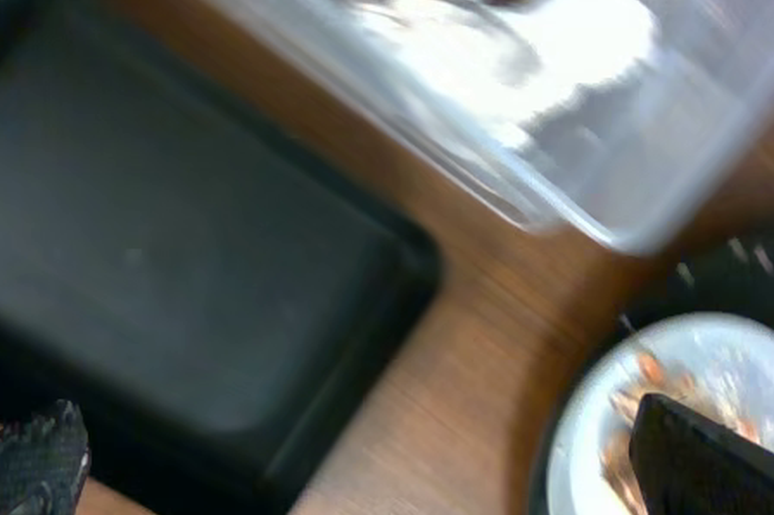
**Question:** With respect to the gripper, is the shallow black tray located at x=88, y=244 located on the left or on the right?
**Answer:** Left for the shallow black tray located at x=88, y=244.

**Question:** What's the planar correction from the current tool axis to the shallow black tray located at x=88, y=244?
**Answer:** Move the gripper 0.142 meters left and 0.062 meters down.

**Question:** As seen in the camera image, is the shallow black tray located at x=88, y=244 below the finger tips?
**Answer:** No.

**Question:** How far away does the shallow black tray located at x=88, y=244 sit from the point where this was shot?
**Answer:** About 0.290 meters from the camera.

